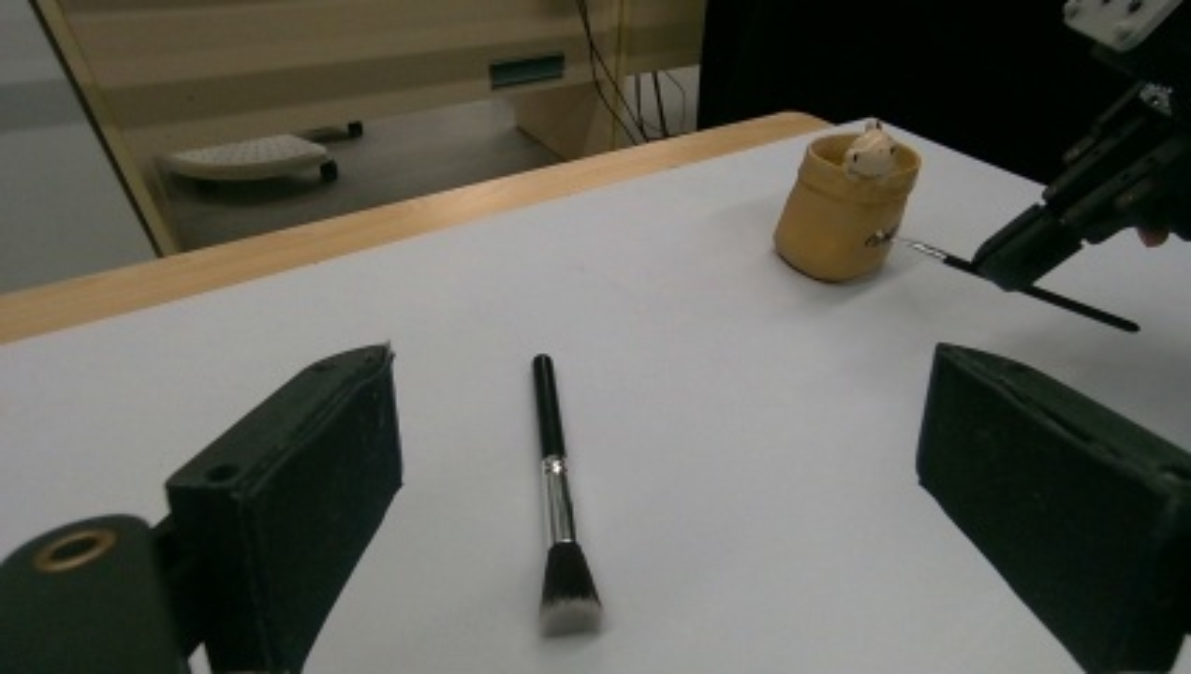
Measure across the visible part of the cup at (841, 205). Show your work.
Actual span ~ 7.2 cm
Opposite edges: (794, 188), (897, 225)
Span in pixels = sqrt((897 - 794)**2 + (225 - 188)**2) = 109 px
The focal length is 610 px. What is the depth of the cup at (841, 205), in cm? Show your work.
Distance from the camera = focal length * actual span / span in pixels = 610 * 7.2 / 109 = 40.3 cm
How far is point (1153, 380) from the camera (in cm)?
35.0
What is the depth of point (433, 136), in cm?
214.1
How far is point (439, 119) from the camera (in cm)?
226.4
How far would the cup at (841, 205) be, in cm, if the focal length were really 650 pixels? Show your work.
Distance from the camera = focal length * actual span / span in pixels = 650 * 7.2 / 109 = 42.9 cm
